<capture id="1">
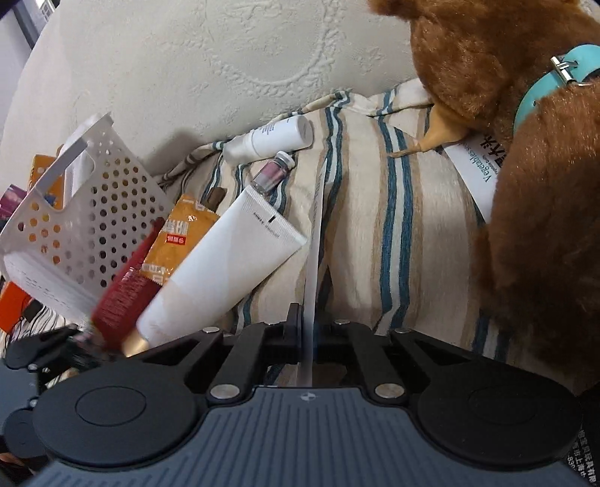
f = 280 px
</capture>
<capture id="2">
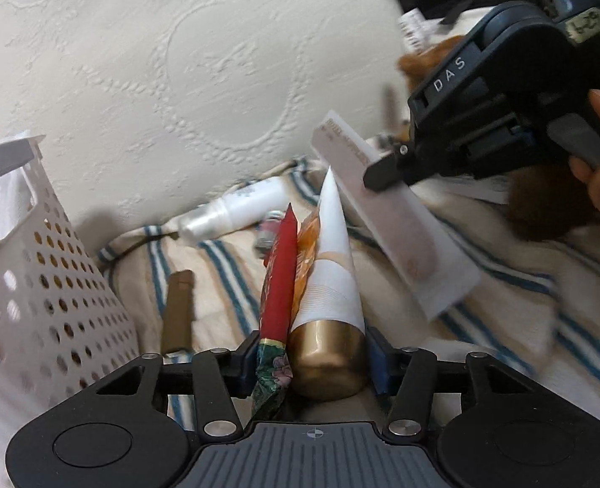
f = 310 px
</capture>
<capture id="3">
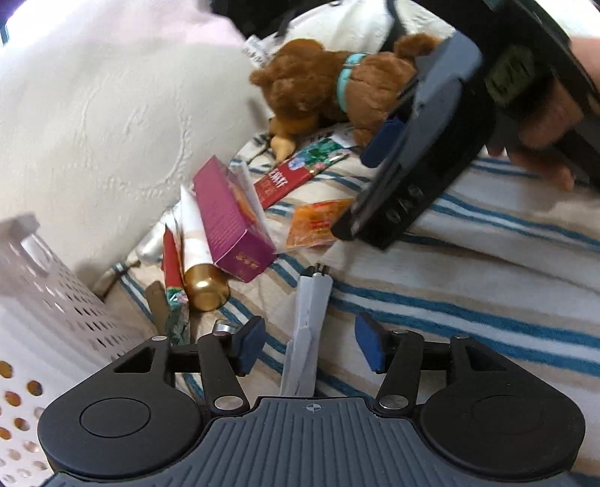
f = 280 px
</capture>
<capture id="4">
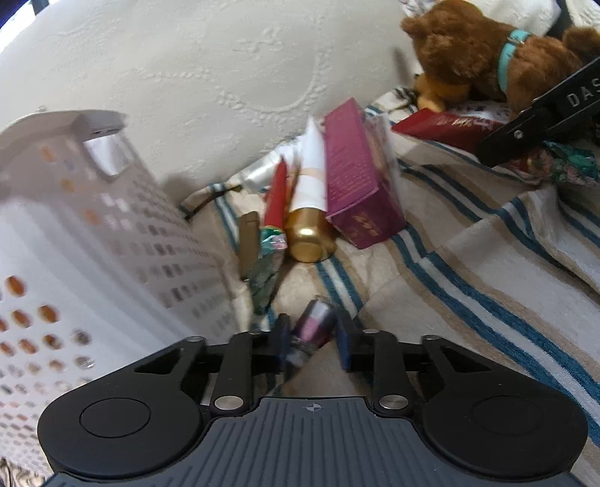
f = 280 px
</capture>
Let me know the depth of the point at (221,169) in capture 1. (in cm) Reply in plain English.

The depth is 27.9 cm.

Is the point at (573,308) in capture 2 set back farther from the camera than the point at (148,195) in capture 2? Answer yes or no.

no

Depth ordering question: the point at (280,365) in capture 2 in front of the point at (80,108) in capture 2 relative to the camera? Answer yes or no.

yes

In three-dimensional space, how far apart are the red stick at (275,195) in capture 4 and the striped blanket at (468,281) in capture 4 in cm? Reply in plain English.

It comes to 14.3 cm.

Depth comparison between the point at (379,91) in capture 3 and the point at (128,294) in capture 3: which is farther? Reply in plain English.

the point at (128,294) in capture 3

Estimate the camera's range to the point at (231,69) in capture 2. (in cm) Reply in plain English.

26.8 cm or so.

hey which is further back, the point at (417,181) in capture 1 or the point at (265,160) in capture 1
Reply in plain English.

The farther one is the point at (265,160) in capture 1.

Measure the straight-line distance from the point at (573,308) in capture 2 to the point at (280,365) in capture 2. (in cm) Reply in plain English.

That's roughly 15.8 cm.

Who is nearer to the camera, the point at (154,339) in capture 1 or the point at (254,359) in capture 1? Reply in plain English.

That would be the point at (254,359) in capture 1.

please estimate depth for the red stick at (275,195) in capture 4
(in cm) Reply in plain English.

Depth: 20.3 cm.

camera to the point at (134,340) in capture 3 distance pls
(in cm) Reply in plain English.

I'd say 17.3 cm.

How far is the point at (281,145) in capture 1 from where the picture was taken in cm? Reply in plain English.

About 22.8 cm from the camera.

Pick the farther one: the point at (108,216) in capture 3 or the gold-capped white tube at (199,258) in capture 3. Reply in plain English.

Looks like the point at (108,216) in capture 3.

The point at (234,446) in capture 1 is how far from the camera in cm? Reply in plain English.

Approximately 3.7 cm.

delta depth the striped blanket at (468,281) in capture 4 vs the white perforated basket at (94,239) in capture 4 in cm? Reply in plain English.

I'd say 6.1 cm.

